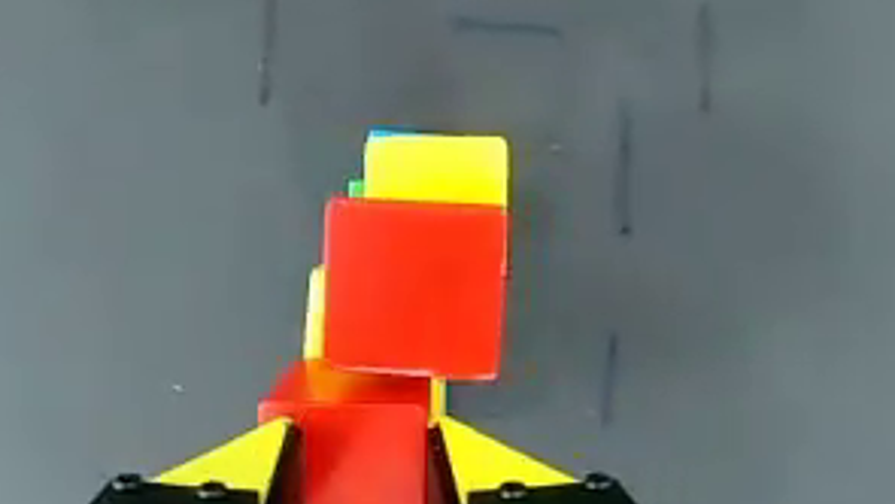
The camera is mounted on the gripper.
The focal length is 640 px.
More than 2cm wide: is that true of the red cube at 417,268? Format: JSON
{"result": true}
